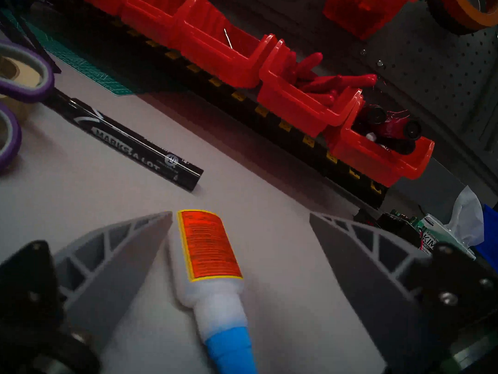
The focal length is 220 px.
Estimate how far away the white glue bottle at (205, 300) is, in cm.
10.0
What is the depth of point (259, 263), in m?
0.158
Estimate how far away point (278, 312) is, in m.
0.128
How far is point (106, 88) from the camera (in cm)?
27.2
